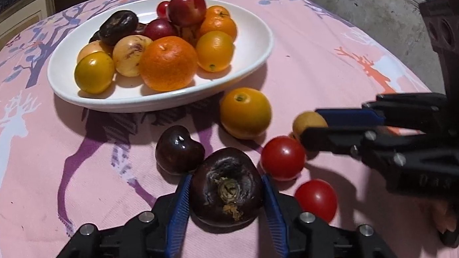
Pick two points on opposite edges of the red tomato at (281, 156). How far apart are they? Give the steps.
Actual span: about 2.9 cm
Endpoints: (265, 144), (301, 171)
Span in the image = sqrt((301 - 265)^2 + (171 - 144)^2) = 45 px
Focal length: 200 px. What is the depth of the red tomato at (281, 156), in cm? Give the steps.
Depth = focal length * actual span / span in the image = 200 * 2.9 / 45 = 12.9 cm
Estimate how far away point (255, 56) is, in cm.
18.8
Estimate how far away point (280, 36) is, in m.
0.276
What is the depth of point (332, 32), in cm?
31.7
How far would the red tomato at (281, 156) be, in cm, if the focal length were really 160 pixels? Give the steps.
Depth = focal length * actual span / span in the image = 160 * 2.9 / 45 = 10.3 cm
